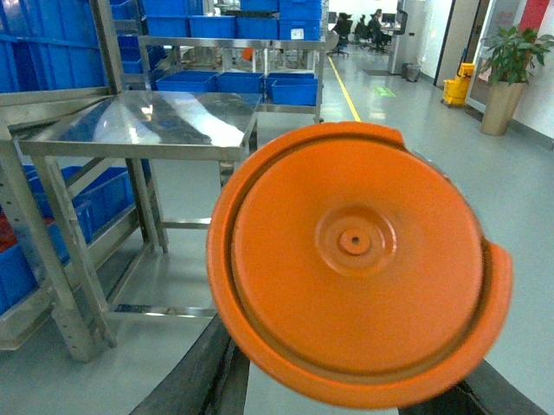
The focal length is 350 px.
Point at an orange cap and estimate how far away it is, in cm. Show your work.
Position in the image: (360, 284)
Opposite edges: (244, 164), (460, 380)
Span in the image = √((460 − 244)² + (380 − 164)²) = 305 px
True span ≈ 5.6 cm
Depth = focal length × true span ÷ span in the image = 350 × 5.6 ÷ 305 = 6.4 cm
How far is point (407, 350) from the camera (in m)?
0.06
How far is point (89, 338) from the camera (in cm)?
117.7
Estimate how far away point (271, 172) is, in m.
0.07
